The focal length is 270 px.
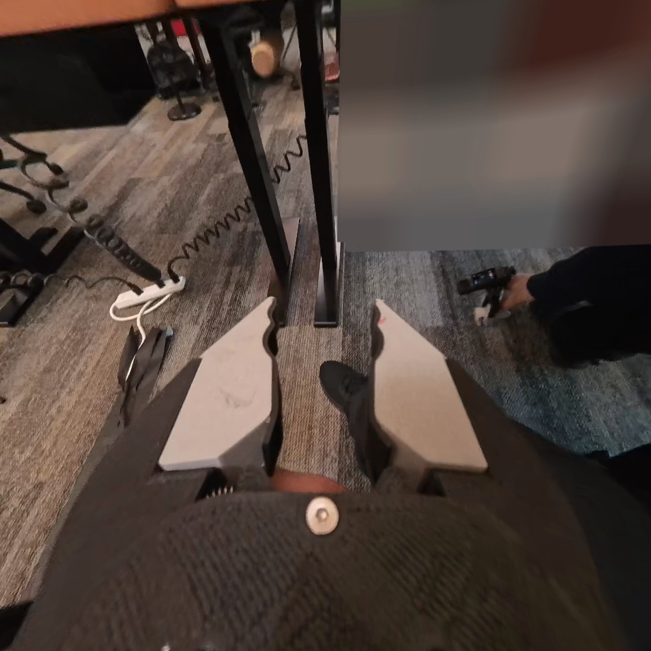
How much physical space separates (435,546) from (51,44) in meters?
0.57

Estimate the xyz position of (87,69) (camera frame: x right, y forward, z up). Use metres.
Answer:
(-0.300, 0.344, 0.322)

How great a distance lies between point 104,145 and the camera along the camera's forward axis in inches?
72.80

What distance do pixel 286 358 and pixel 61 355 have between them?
31.39 inches

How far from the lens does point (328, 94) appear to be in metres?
1.97

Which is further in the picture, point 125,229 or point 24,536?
point 125,229

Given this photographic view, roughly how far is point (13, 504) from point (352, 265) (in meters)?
1.20

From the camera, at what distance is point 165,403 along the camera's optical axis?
7.6cm

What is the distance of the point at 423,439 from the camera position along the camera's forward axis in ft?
0.22

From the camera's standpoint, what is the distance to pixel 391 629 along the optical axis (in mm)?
38

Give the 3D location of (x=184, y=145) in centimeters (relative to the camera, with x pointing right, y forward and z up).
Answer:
(-89.6, 174.1, 114.4)

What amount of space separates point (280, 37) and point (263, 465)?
446 mm

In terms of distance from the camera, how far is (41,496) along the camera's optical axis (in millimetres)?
711

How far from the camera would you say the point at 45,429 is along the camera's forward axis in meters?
0.81

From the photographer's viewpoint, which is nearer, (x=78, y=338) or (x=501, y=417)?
(x=501, y=417)

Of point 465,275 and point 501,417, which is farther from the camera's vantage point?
point 465,275

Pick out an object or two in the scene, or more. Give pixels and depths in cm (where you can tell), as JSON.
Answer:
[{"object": "black sleeve", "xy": [580, 281], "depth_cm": 52.9}, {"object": "white power strip", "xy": [152, 291], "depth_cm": 100.2}, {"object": "coiled black cable", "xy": [217, 229]}, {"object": "black shoe", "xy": [341, 383], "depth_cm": 75.2}]

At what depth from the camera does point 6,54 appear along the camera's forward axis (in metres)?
0.34
